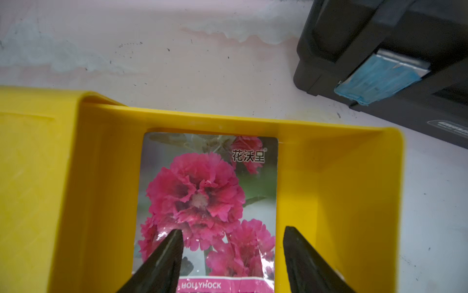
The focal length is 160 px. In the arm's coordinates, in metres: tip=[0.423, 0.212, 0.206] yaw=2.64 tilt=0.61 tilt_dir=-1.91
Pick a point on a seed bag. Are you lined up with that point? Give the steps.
Seed bag: at (207, 190)
Spot straight below the gripper: (237, 218)
Gap right in the image ≈ -0.023 m
Gap up in the image ≈ 0.021 m
Image right, in the arm's axes = (cos(yaw), sin(yaw)) = (cos(2.64), sin(2.64)) = (-0.877, 0.481)
Image up, in the arm's axes = (-sin(yaw), cos(yaw)) = (-0.481, -0.877)
Move = gap right × image right + gap up × image up = -0.023 × (-0.877, 0.481) + 0.021 × (-0.481, -0.877) = (0.010, -0.029) m
New position = tip + move = (0.423, 0.212) + (0.010, -0.029) = (0.433, 0.183) m
Distance to move = √(0.010² + (-0.029)²) = 0.031 m
Lined up (within 0.02 m)? 0.031 ≥ 0.02, so no
